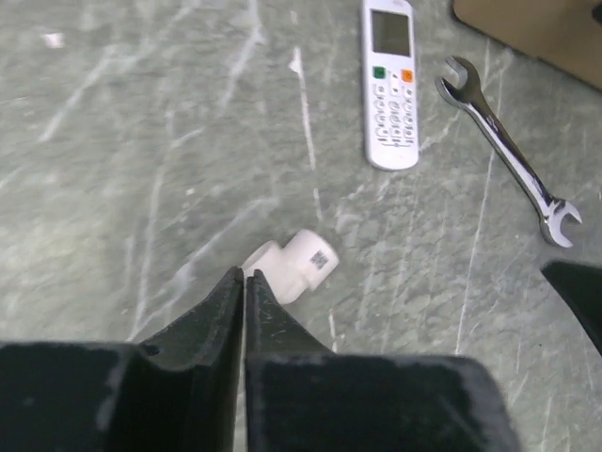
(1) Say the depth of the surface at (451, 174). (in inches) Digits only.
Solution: 15.2
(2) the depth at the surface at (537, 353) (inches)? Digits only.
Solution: 16.5
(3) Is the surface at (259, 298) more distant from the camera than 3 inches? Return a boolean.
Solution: True
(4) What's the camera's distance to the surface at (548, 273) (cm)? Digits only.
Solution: 26.1
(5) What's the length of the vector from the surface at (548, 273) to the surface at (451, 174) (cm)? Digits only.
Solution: 14.7
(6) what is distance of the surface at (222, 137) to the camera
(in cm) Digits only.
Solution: 30.1
